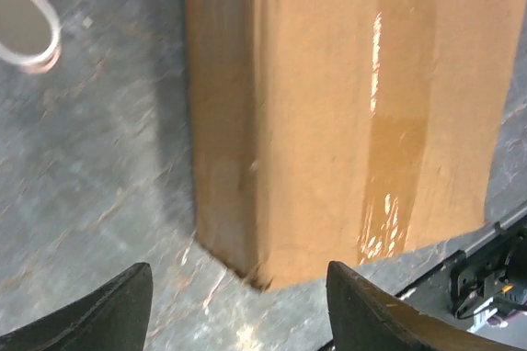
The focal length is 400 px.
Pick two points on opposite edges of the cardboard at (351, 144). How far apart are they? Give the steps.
Physical span ≈ 19.7 cm
Edges: (193, 144), (495, 144)
Span in the image = 495 - 193 = 302 px
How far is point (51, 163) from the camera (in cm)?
21.3
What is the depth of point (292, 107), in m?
0.18
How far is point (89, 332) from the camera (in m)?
0.09
